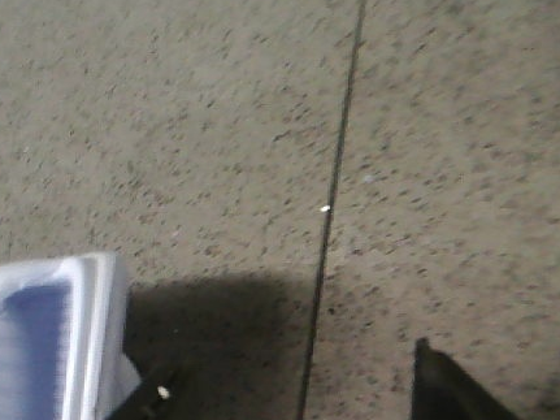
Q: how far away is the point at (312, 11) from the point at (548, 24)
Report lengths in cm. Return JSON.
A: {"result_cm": 11.3}
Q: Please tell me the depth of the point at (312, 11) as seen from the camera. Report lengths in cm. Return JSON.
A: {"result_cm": 31.6}
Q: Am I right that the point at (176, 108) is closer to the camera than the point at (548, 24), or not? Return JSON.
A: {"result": false}
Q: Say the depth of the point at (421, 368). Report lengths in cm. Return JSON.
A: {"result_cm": 10.6}
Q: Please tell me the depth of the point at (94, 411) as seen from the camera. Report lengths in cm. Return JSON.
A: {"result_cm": 17.0}
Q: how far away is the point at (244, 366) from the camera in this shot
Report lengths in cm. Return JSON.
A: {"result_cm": 24.9}
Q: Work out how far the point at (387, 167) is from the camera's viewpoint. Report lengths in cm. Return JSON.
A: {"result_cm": 25.6}
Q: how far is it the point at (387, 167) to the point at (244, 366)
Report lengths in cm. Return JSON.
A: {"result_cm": 9.7}
